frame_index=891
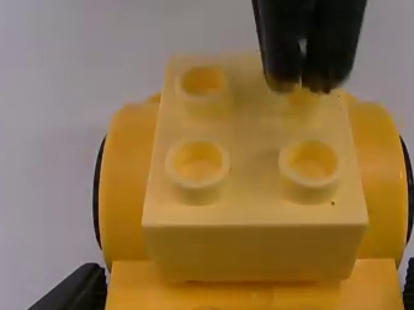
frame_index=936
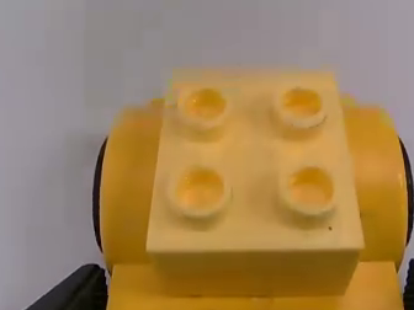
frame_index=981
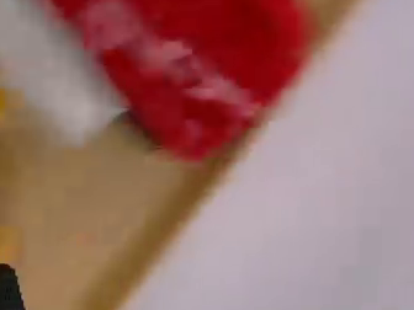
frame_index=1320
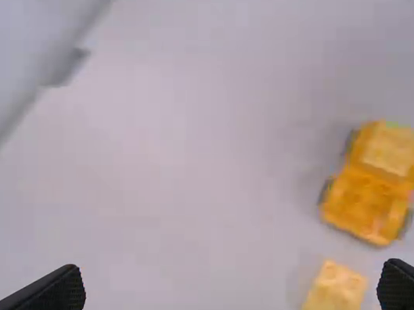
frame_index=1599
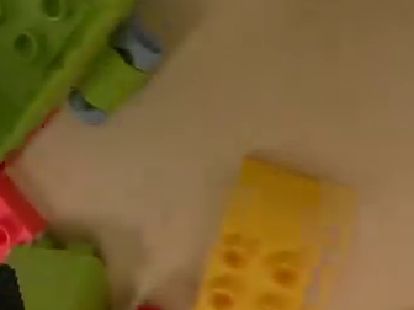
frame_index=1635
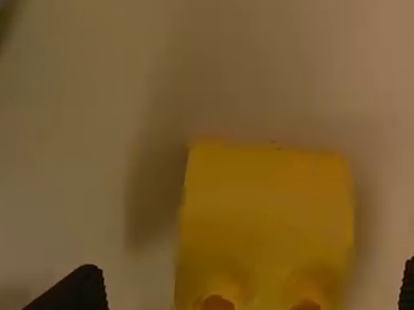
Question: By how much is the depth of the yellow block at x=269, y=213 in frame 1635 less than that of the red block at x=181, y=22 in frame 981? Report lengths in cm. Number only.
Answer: 4.4

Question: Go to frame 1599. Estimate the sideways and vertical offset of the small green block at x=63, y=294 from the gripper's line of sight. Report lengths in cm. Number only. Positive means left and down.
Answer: (6.9, 6.3)

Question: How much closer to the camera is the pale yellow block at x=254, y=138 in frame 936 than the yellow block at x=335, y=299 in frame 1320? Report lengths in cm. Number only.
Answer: 12.9

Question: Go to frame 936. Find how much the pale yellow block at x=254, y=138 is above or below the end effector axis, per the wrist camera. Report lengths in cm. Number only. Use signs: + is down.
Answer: -3.2

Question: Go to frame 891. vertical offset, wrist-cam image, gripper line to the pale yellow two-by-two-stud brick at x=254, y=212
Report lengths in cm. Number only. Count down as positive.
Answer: -2.7

